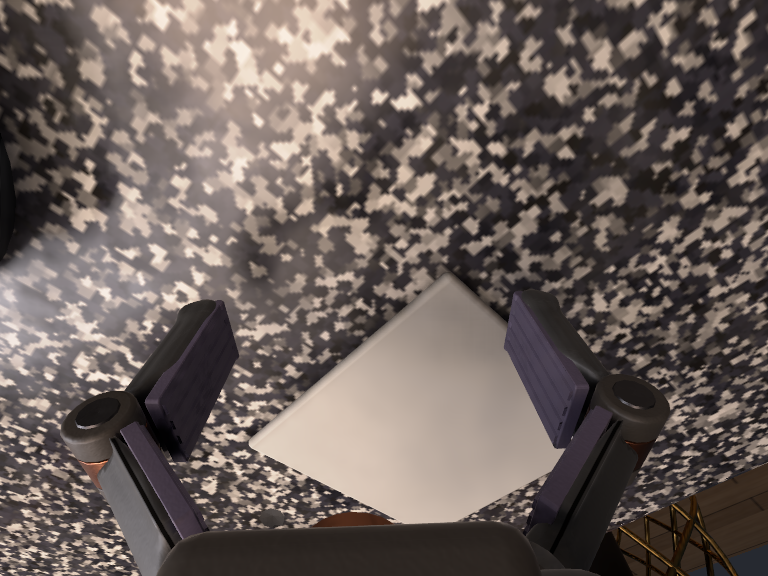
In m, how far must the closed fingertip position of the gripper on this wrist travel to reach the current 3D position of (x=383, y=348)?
0.03

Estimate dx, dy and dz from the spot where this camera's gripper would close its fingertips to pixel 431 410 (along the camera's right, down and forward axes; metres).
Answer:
(0.028, 0.047, 0.051)

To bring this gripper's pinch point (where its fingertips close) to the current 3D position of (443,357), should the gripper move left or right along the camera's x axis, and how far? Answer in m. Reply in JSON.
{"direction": "right", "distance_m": 0.031}

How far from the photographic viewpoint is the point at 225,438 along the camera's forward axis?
0.20 meters

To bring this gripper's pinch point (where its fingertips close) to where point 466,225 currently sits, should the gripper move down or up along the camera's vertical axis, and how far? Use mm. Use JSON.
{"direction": "up", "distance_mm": 35}

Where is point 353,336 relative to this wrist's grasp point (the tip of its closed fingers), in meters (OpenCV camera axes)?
(-0.009, 0.009, 0.034)

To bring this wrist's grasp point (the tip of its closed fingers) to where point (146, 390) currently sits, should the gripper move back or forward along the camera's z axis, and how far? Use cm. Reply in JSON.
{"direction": "back", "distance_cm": 3.9}

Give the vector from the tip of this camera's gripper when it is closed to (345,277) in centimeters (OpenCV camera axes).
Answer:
(-1.1, -1.6, 1.8)

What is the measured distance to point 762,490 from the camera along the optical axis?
6.181ft

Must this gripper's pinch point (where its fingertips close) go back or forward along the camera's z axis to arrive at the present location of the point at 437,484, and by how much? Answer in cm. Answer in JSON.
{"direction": "forward", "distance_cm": 8.4}

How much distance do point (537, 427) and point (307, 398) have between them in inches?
4.58

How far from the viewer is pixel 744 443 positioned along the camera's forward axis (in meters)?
0.22

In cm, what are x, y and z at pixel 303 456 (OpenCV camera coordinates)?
(-4.2, 8.9, 20.3)

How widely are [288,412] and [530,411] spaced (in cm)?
11.8

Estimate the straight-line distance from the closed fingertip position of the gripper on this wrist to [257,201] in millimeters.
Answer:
59

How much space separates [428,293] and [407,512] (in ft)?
0.52

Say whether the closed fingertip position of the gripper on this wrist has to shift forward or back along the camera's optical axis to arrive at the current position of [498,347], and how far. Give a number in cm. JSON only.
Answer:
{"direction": "forward", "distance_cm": 3.2}

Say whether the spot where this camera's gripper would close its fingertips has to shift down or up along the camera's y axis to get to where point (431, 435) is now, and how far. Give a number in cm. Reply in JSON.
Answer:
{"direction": "down", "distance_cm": 6.3}

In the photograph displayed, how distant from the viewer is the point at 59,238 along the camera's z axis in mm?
142

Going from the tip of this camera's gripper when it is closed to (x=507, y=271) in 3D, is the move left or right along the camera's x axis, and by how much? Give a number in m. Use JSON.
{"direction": "right", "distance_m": 0.054}
